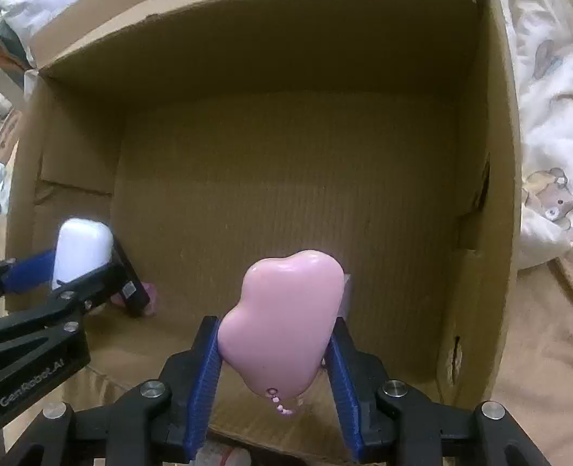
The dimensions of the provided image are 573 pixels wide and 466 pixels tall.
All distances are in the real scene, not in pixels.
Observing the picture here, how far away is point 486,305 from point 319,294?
61 mm

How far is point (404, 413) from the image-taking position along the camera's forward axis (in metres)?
0.06

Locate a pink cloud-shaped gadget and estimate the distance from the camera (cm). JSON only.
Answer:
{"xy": [287, 319], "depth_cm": 9.9}

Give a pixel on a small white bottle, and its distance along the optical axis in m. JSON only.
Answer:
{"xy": [220, 464], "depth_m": 0.155}

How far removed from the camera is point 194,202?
0.23 metres

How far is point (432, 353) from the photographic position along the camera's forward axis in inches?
6.68

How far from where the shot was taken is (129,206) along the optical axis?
255mm

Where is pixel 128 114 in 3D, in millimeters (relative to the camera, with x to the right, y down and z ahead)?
(-141, -108, 261)

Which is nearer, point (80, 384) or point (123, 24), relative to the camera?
point (123, 24)

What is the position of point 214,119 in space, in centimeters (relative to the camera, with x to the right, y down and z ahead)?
(-5.3, -8.5, 23.2)

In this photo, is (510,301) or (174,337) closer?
(510,301)

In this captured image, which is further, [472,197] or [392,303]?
[392,303]

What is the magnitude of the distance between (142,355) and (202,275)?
2.99 inches

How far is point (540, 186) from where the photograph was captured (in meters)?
0.17

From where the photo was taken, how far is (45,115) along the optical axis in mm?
184

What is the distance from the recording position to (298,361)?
9.9 cm

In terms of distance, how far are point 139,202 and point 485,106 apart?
0.813ft

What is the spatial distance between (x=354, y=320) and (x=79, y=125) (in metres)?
0.25

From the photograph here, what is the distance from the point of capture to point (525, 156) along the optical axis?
185 mm
